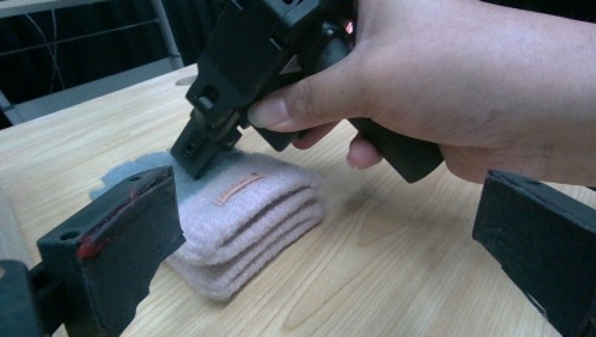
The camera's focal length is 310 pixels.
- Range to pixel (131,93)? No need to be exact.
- 459 mm
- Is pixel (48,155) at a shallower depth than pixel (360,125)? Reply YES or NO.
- NO
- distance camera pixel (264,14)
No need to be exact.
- 116 mm
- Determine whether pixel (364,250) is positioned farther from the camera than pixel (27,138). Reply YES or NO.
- NO
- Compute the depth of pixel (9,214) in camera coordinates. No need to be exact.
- 223 mm
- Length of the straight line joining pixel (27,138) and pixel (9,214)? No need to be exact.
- 190 mm
